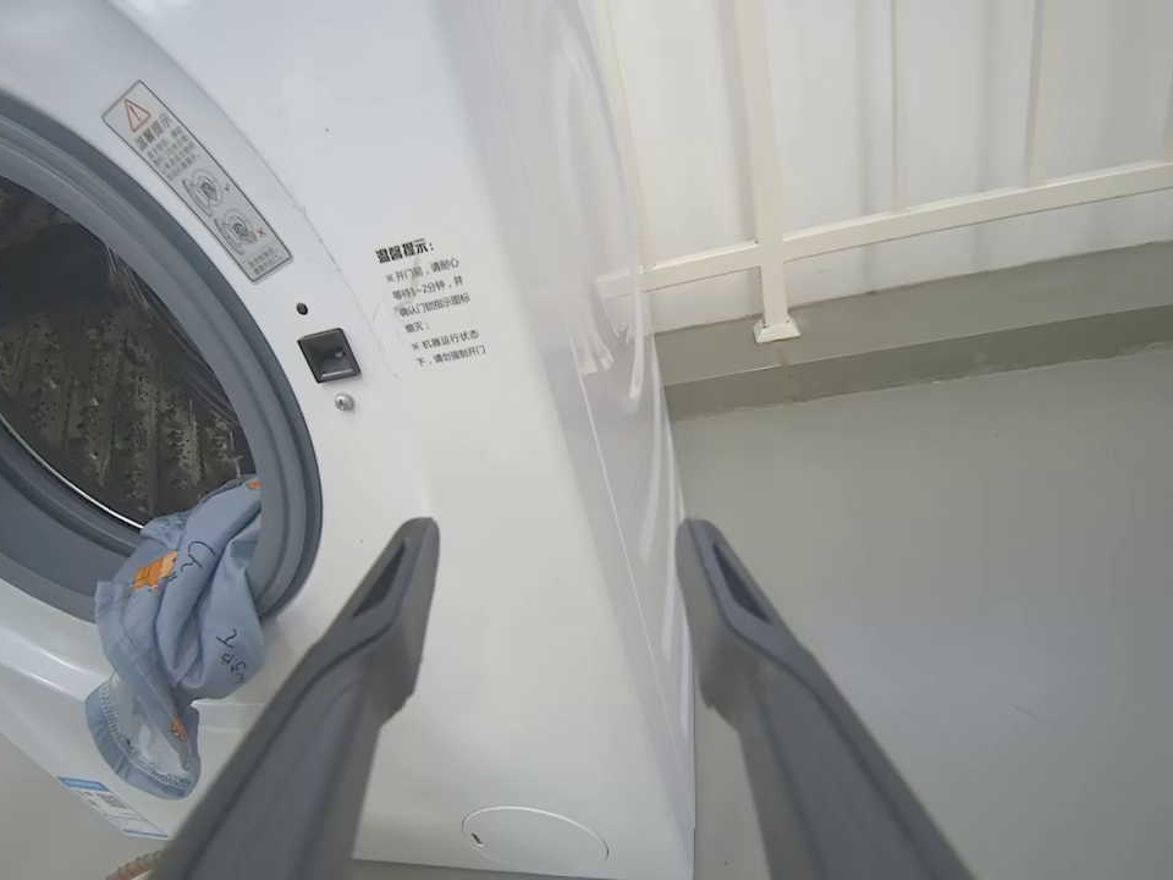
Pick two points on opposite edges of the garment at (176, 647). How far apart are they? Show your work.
Physical size ≈ 15.9 cm
Edges: (162, 795), (191, 510)
Apparent size = sqrt((191 - 162)^2 + (795 - 510)^2) = 286 px
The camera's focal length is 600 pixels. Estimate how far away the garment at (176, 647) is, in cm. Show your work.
Depth = focal length * physical size / apparent size = 600 * 15.9 / 286 = 33.4 cm
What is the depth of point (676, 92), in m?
0.795
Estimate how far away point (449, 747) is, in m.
0.354
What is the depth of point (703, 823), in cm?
45.3
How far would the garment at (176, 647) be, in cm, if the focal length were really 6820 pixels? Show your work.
Depth = focal length * physical size / apparent size = 6820 * 15.9 / 286 = 379.2 cm
